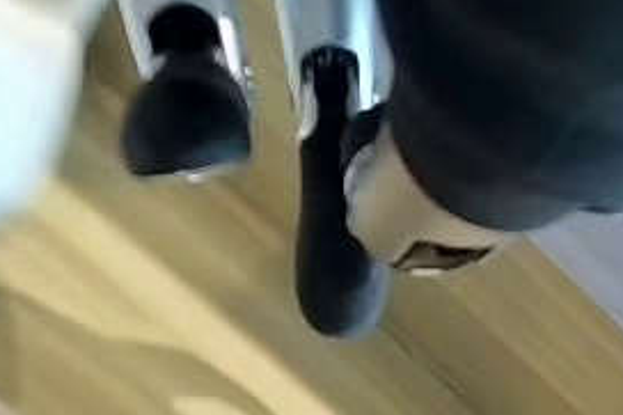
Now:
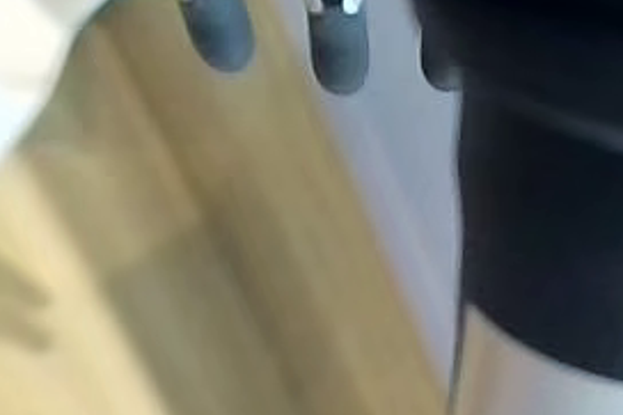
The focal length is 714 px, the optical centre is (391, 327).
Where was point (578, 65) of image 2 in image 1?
on the gripper
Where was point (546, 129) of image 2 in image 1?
on the gripper
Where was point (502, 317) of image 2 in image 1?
on the gripper
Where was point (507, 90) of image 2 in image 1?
on the gripper
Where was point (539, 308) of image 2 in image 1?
on the gripper
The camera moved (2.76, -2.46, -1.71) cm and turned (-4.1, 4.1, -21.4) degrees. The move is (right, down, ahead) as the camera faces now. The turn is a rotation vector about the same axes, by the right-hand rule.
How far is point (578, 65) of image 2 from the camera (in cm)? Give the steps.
Match in image 1: it moves with the camera, so can't triangulate
Estimated depth ≈ 7.1 cm
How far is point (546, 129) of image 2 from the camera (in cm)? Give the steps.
Match in image 1: it moves with the camera, so can't triangulate
Estimated depth ≈ 8.0 cm
